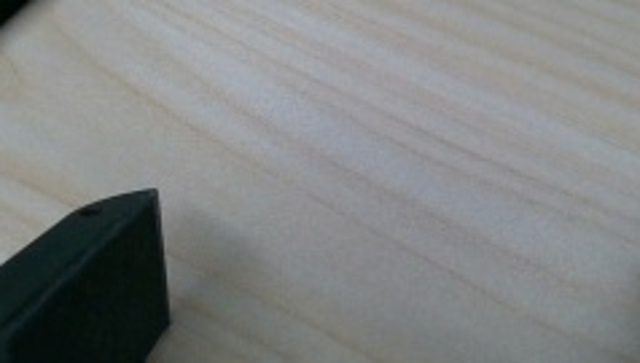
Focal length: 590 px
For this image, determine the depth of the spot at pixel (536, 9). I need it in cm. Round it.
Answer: Approx. 13 cm
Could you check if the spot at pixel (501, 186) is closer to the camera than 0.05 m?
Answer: Nope
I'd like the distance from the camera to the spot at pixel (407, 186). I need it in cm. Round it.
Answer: Approx. 11 cm
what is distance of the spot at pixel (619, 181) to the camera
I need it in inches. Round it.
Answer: Approx. 4 in
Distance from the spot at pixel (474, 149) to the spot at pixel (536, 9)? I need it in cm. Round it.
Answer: Approx. 4 cm
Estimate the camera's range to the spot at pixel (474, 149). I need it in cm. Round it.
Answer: Approx. 11 cm
